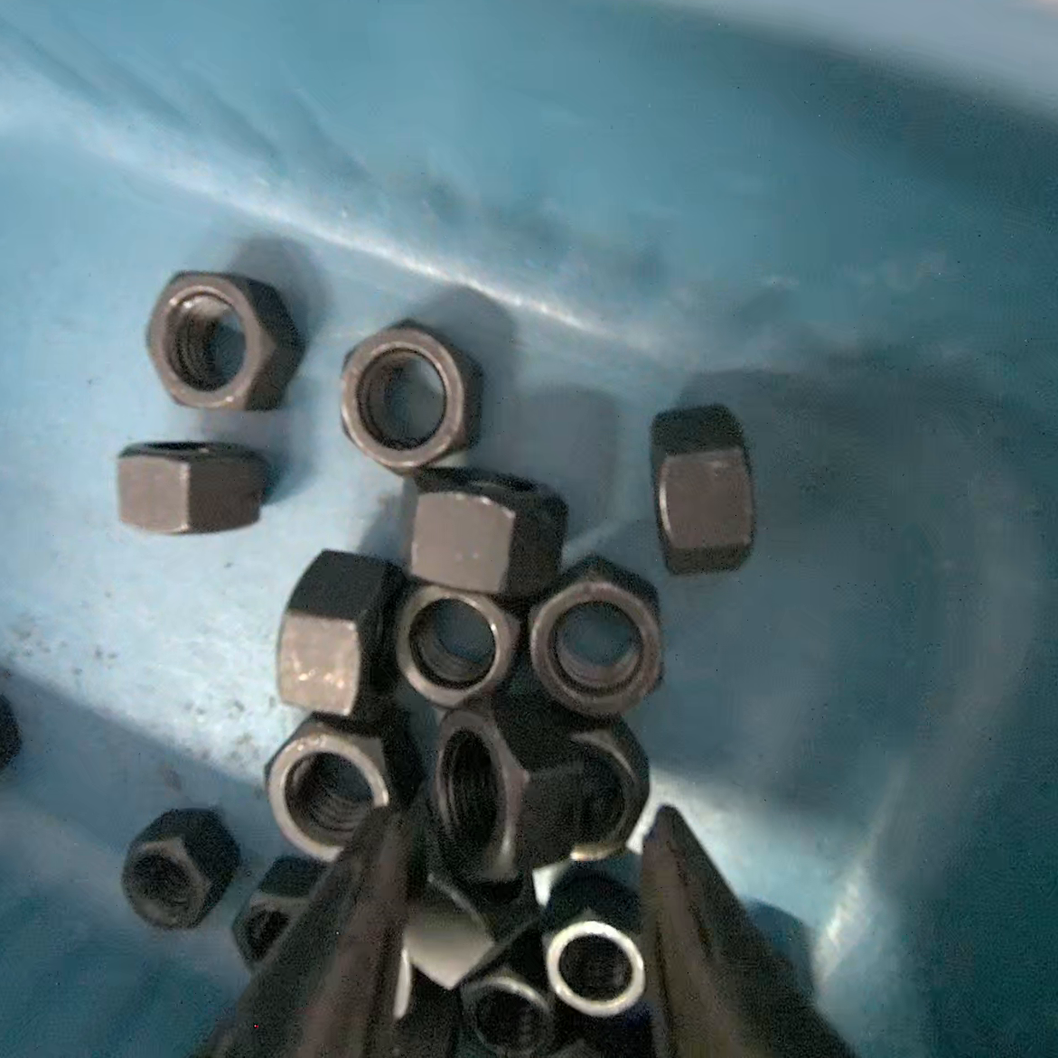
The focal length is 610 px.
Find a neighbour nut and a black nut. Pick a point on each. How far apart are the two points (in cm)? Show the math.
Neighbour nut: pixel (189, 487), depth ≈ 9.3 cm
Black nut: pixel (182, 856), depth ≈ 11.5 cm
Difference across the image ≈ 6.6 cm
Depth difference = 11.5 − 9.3 = 2.2 cm
Straight-line distance = √(difference across the image² + depth difference²) = √(6.6² + 2.2²) = 7.0 cm
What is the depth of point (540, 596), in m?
0.099
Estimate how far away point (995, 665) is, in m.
0.094
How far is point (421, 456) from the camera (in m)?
0.095
